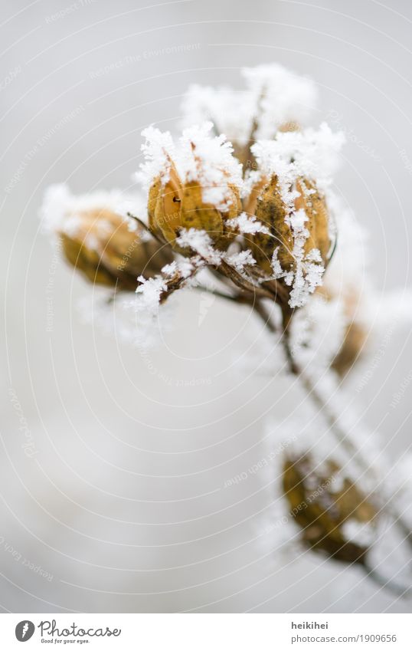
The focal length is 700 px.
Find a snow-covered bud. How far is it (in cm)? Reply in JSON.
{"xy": [191, 185], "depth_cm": 9.6}
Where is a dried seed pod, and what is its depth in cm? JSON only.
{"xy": [329, 509], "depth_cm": 11.6}
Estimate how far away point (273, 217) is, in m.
0.10
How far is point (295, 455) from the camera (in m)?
0.13
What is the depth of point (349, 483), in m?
0.12
